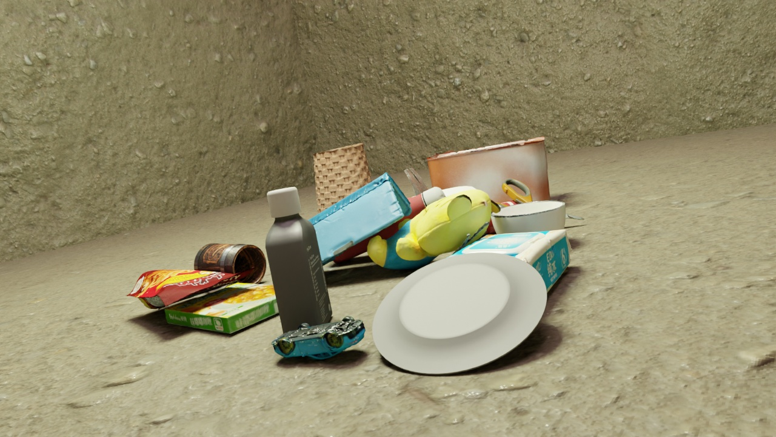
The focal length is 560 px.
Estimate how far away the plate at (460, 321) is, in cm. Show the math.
Opposite edges: (375, 346), (543, 279)
Real span ≈ 18.0 cm
Apparent span = √((543 - 375)² + (346 - 279)²) = 181 px
Depth = focal length × real span / apparent span = 560 × 18.0 / 181 = 55.7 cm
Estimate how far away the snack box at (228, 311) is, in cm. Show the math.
Opposite edges: (167, 323), (273, 285)
Real span ≈ 16.3 cm
Apparent span = √((273 - 167)² + (323 - 285)²) = 113 px
Depth = focal length × real span / apparent span = 560 × 16.3 / 113 = 80.8 cm
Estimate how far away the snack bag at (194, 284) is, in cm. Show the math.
Opposite edges: (135, 282), (248, 275)
Real span ≈ 17.4 cm
Apparent span = √((248 - 135)² + (282 - 275)²) = 113 px
Depth = focal length × real span / apparent span = 560 × 17.4 / 113 = 86.2 cm
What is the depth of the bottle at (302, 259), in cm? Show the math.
Opposite edges: (280, 188), (309, 324)
Real span ≈ 16.7 cm
Apparent span = √((309 - 280)² + (324 - 188)²) = 139 px
Depth = focal length × real span / apparent span = 560 × 16.7 / 139 = 67.3 cm
